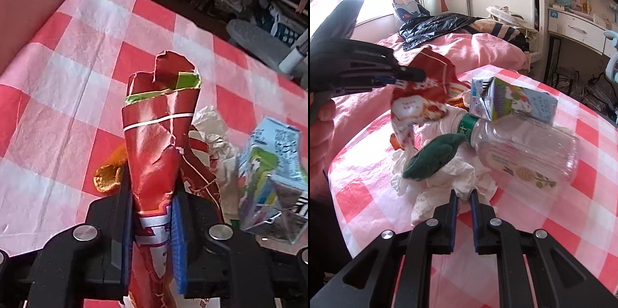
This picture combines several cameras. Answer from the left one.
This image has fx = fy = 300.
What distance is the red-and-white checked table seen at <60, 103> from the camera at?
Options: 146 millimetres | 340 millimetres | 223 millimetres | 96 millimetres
223 millimetres
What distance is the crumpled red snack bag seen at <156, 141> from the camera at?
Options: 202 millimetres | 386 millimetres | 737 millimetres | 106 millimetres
106 millimetres
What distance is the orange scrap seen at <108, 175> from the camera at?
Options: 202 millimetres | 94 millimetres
202 millimetres
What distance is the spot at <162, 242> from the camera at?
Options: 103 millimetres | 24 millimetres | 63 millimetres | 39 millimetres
103 millimetres
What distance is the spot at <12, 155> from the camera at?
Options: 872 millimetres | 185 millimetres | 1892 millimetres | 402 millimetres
185 millimetres
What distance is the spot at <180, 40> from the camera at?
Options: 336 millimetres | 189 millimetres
336 millimetres
